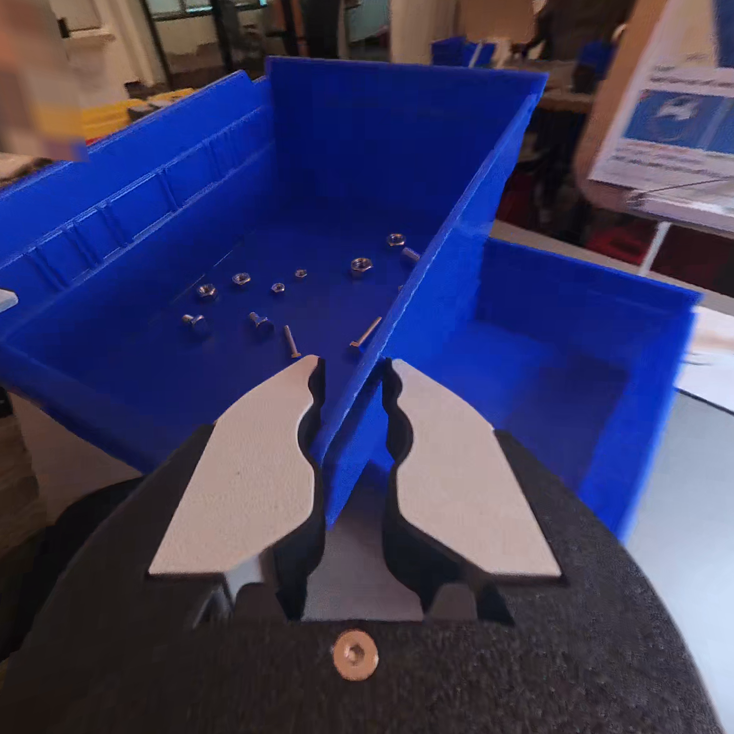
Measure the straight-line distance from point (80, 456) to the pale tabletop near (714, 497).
58.1 centimeters.
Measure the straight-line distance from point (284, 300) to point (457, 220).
14.9 centimeters.
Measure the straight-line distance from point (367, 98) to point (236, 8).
627.5 centimeters.
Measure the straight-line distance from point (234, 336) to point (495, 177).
18.0 centimeters.
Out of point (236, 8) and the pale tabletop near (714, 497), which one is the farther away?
Point (236, 8).
